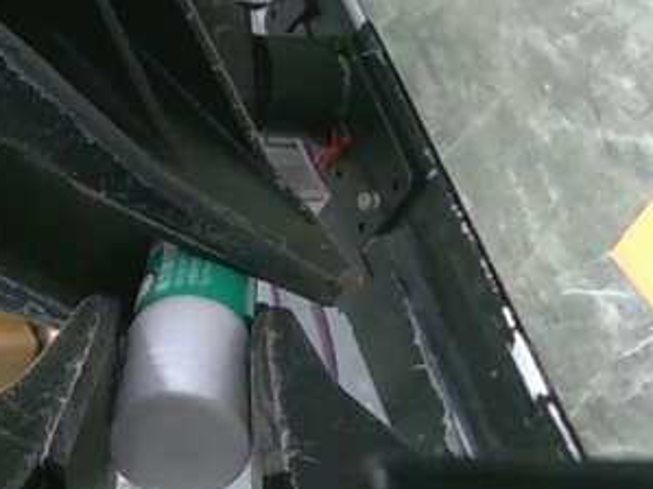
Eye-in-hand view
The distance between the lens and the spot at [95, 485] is 4.4 inches.
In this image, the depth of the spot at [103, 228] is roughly 6.4 inches.
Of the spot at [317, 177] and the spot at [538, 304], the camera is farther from the spot at [317, 177].
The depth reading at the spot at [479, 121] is 19.8 inches.
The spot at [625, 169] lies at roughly 16.8 inches from the camera.
